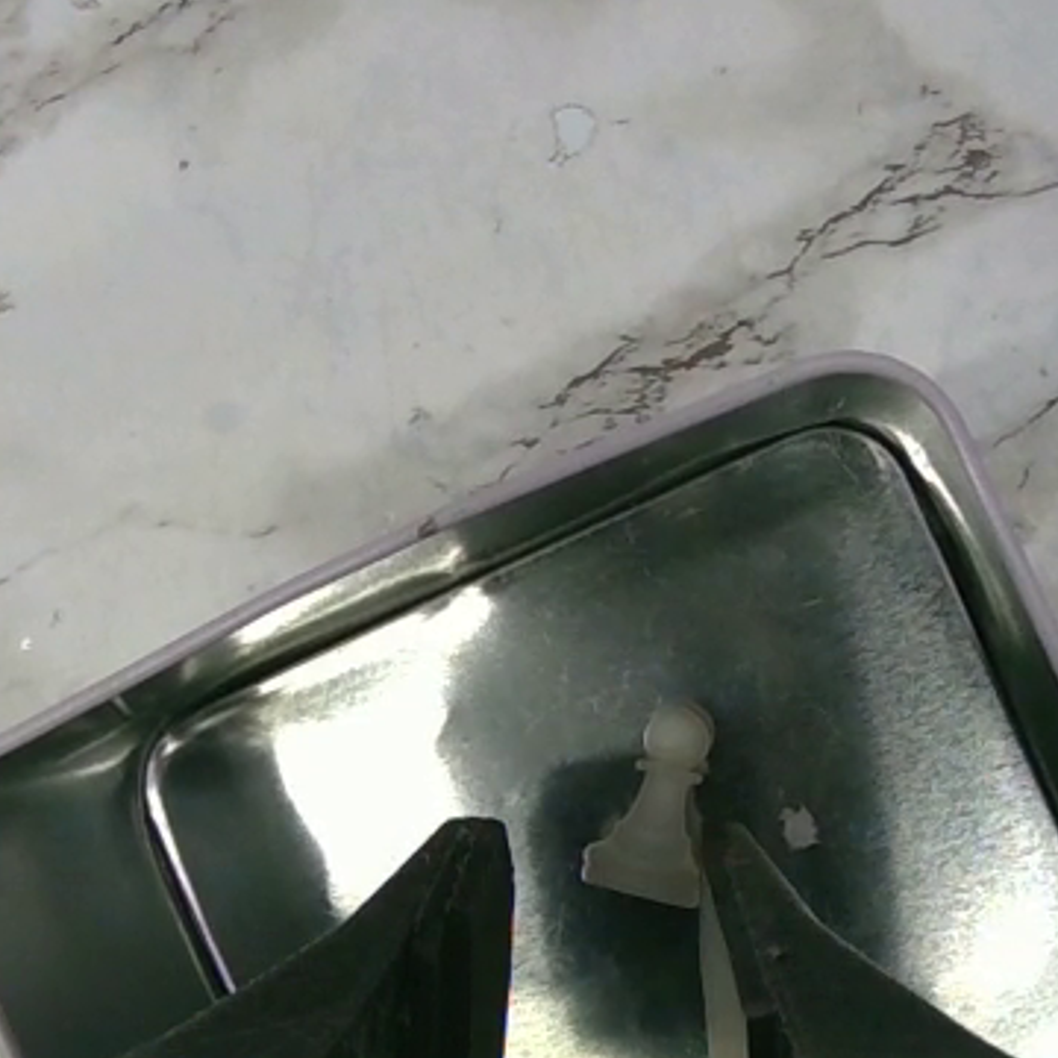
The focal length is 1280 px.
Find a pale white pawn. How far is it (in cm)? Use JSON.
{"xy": [642, 862], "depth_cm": 16.1}
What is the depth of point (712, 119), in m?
0.166
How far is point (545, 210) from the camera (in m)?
0.169
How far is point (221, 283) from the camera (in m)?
0.175
